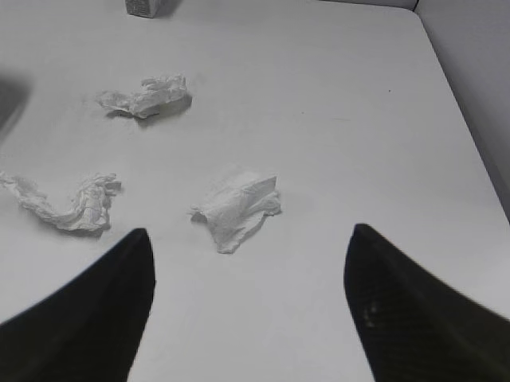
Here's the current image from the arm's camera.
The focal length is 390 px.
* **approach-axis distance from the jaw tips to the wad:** 8.6 inches
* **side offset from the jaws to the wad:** 0.4 inches left
